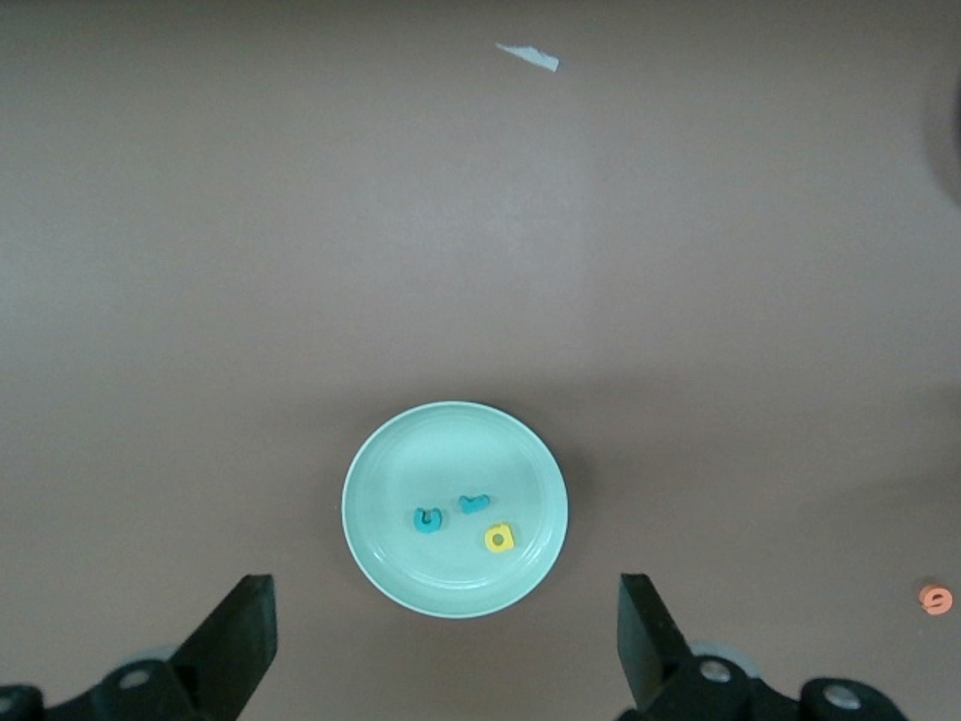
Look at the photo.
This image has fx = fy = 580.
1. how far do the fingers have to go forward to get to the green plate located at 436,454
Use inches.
14.1 in
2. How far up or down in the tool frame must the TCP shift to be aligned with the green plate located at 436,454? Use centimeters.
down by 4.8 cm
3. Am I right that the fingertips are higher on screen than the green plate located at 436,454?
no
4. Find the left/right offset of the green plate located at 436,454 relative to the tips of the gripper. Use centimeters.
left by 3.4 cm
